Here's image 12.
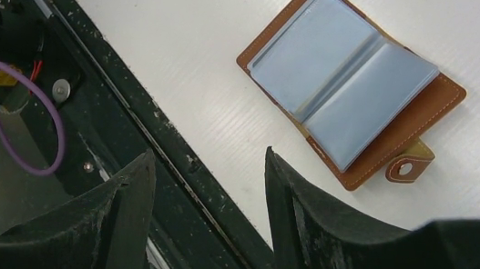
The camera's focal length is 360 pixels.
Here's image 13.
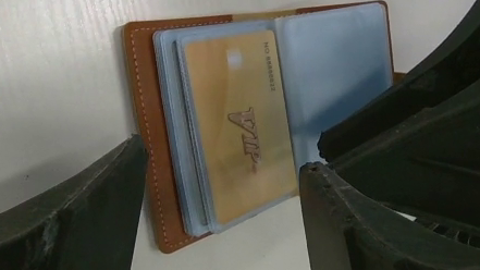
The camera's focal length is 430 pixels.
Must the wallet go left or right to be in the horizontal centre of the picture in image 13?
Left

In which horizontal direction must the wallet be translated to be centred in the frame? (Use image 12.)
Left

